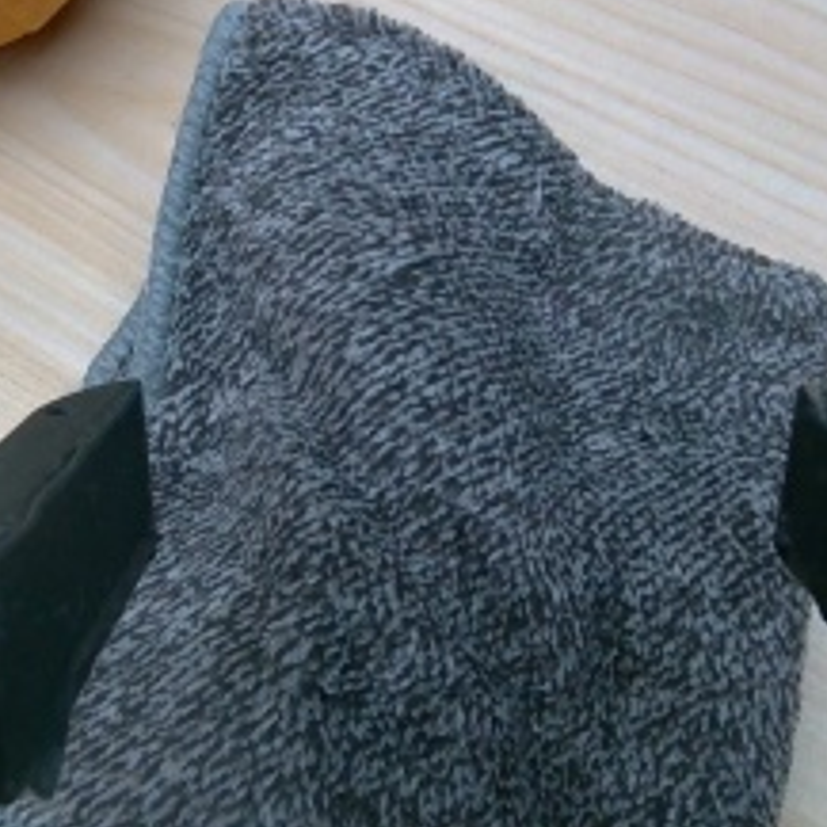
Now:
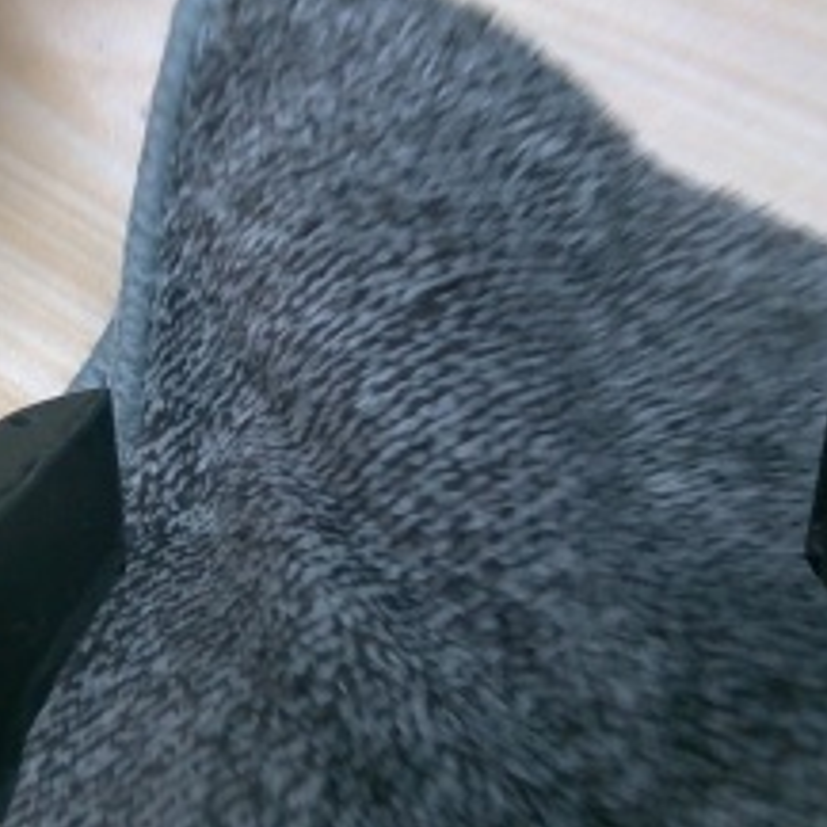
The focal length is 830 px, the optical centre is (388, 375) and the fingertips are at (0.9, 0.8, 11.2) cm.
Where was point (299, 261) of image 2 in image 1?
[301, 242]
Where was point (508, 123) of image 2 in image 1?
[474, 140]
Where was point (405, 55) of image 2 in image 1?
[392, 83]
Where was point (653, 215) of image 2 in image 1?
[591, 218]
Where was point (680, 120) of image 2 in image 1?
[625, 148]
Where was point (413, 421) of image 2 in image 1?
[390, 366]
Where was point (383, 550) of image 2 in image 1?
[363, 475]
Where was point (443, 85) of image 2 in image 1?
[422, 108]
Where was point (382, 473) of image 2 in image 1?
[364, 409]
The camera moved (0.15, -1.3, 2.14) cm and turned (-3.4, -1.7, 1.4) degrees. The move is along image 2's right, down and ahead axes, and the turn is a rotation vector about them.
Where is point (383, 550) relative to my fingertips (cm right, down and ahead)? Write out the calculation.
Match in image 1: (363, 475)
Lens distortion: small
With the camera's turn undone = (363, 475) rotated by (3.4, 1.7, -1.4) degrees = (390, 426)
Shift in y = 426 - 550 = -124 px
Pixels from centre = 426 - 375 = 51 px
Depth = (focal length * move down - pixels from centre * move ahead) / shift = (830 * (-1.3) - 51 * 2.14) / (-124) = (-1079 - 109.14) / (-124) = -1188.14 / (-124) = 9.6 cm
Right of the camera = (x - centre x) * depth / focal length = (383 - 388) * 9.6 / 830 = -0.1 cm
Down from the camera = (y - centre y) * depth / focal length = (550 - 375) * 9.6 / 830 = 2.0 cm
From the fingertips = (right, down, depth) - fingertips = (-0.1, 2.0, 9.6) - (0.9, 0.8, 11.2) = (-1.0, 1.2, -1.6) cm
Would the fingertips close on that exact spot? yes
